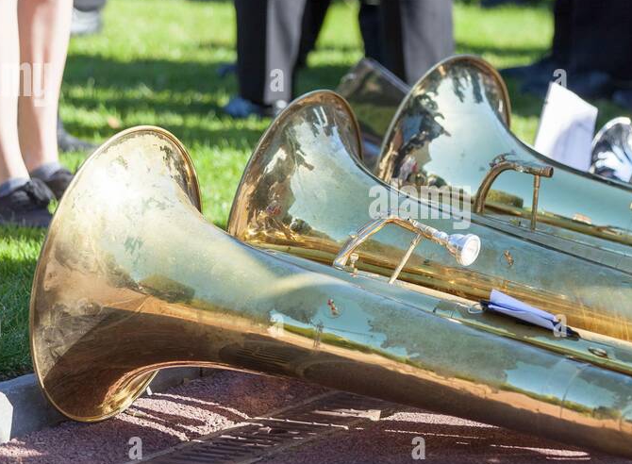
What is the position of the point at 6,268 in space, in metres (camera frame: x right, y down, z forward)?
(-0.78, 0.09, 8.28)

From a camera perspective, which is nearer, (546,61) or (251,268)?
(251,268)

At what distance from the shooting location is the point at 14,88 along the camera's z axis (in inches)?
351

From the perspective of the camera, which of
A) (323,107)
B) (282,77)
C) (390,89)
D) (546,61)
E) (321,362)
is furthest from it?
(546,61)

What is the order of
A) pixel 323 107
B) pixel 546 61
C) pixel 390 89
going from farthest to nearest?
pixel 546 61
pixel 390 89
pixel 323 107

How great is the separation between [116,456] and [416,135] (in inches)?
81.1

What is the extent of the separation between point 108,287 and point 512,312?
2.68 feet

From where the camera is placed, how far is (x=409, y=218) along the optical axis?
23.9ft

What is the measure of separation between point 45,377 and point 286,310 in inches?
20.5

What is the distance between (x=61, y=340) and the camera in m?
6.59

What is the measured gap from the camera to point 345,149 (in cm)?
776

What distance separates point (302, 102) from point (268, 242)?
1.26 feet

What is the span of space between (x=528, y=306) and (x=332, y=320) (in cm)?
43

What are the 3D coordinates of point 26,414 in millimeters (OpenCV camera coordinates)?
(-612, 387, 6931)

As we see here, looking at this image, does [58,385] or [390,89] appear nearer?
[58,385]

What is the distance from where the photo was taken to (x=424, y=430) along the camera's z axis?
6940mm

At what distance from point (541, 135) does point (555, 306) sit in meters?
1.81

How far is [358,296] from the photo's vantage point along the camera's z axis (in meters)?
6.48

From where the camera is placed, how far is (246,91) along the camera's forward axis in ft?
38.1

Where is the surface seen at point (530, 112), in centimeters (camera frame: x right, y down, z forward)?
(78, -44, 1188)

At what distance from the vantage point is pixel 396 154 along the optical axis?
8.52m

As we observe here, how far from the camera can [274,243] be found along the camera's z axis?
295 inches
